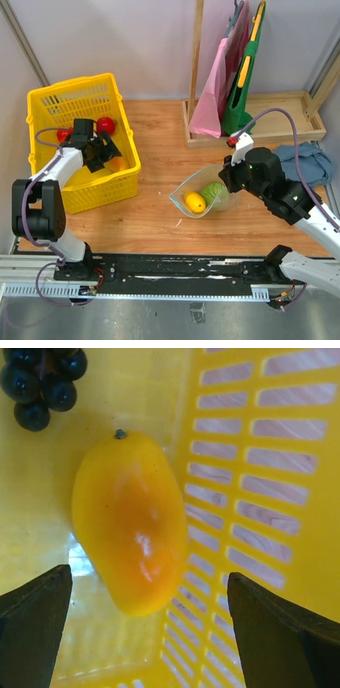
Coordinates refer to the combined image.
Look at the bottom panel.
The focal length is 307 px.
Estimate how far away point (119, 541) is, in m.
0.17
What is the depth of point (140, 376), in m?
0.19
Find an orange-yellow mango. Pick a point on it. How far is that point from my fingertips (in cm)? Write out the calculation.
Where the fingertips would meet: at (147, 576), depth ≈ 14.9 cm
Orange-yellow mango: at (125, 524), depth ≈ 17.0 cm
Ahead = object depth − fingertip depth = 17.0 − 14.9 = 2.1 cm
Right of the fingertips ≈ -1.3 cm
Down from the fingertips ≈ -2.6 cm
Distance = √(ahead² + right² + down²) = √(2.1² + (-1.3)² + (-2.6)²) = 3.6 cm
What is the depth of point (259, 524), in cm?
16.9
